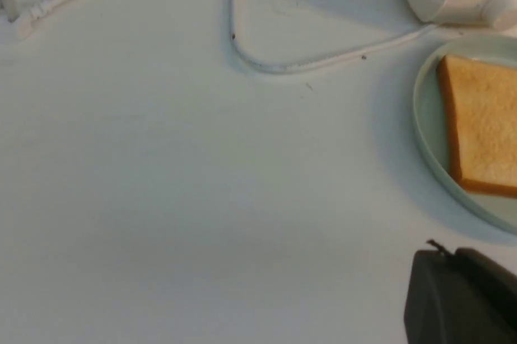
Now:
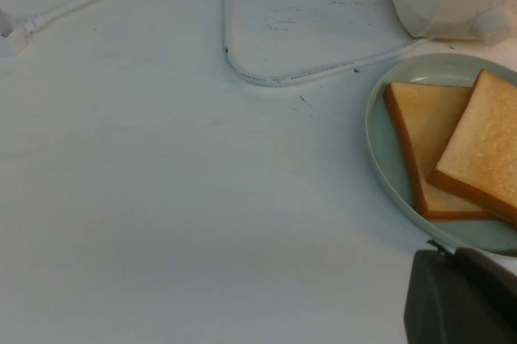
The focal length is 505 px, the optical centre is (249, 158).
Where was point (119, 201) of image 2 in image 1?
[126, 188]
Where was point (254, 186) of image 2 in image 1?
[261, 173]
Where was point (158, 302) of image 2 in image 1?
[166, 288]
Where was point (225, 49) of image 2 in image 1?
[232, 35]
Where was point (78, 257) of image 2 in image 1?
[86, 243]
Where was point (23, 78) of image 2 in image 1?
[29, 64]
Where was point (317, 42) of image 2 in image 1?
[325, 27]
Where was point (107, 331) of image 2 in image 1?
[116, 316]
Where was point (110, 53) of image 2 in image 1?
[116, 38]
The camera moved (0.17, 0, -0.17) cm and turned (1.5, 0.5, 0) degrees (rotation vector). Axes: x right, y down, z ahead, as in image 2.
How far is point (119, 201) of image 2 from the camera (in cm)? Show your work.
Match in image 1: (126, 188)
Lens distortion: small
Corrected for the turn = (126, 188) rotated by (-1.5, -0.5, 0) degrees = (121, 201)
Disparity in x = 121 − 119 = 2 px, too small to triangulate
Depth by eye ≈ 34.1 cm
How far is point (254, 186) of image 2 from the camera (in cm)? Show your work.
Match in image 1: (261, 173)
Lens distortion: small
Corrected for the turn = (261, 173) rotated by (-1.5, -0.5, 0) degrees = (257, 186)
Disparity in x = 257 − 254 = 3 px, too small to triangulate
Depth by eye ≈ 36.2 cm
